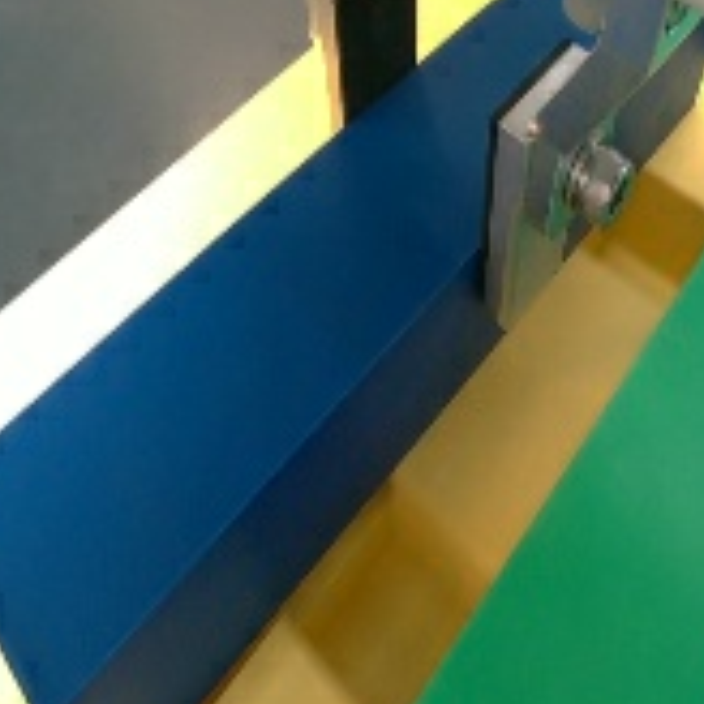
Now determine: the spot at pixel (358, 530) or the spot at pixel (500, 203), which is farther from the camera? The spot at pixel (358, 530)
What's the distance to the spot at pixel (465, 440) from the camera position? 0.149 m
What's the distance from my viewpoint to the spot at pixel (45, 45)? 0.324 m
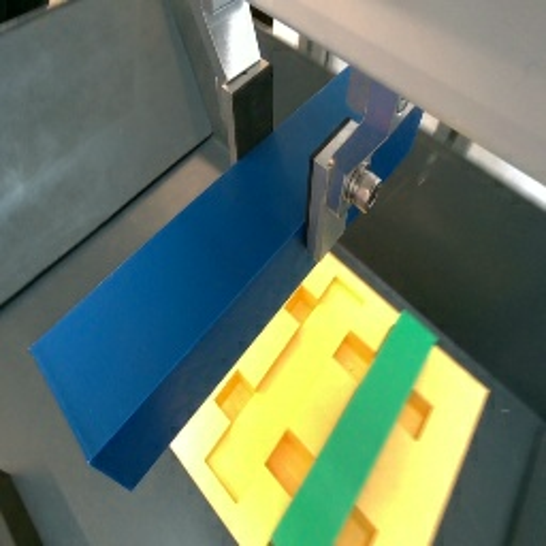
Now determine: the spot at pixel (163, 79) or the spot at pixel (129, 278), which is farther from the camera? The spot at pixel (163, 79)
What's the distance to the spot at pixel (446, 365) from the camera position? 0.334 m
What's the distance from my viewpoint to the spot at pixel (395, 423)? 0.306 m
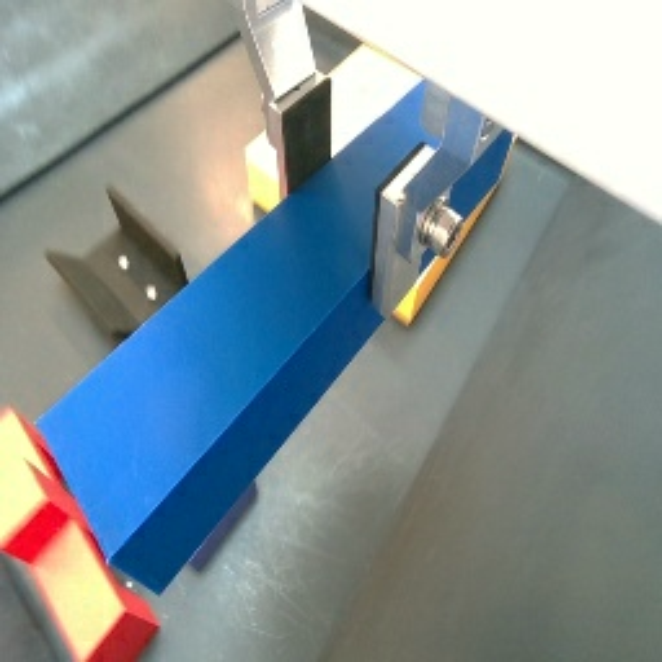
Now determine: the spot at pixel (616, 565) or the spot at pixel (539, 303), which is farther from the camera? The spot at pixel (539, 303)
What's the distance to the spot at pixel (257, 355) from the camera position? 0.112 m
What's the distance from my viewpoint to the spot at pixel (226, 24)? 0.661 m
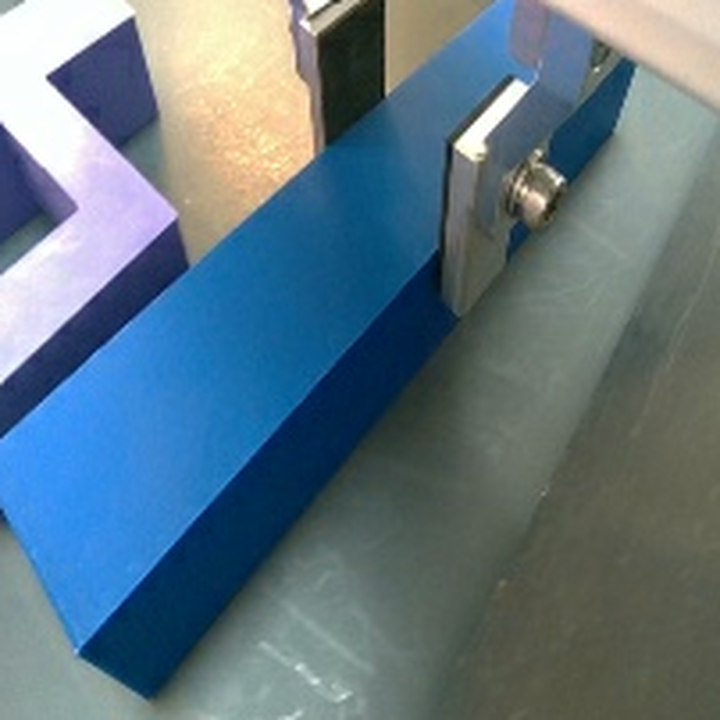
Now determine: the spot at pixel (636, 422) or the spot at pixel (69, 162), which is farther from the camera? The spot at pixel (69, 162)
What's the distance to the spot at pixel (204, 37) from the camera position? 0.218 m
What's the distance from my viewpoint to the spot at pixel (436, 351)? 0.159 m
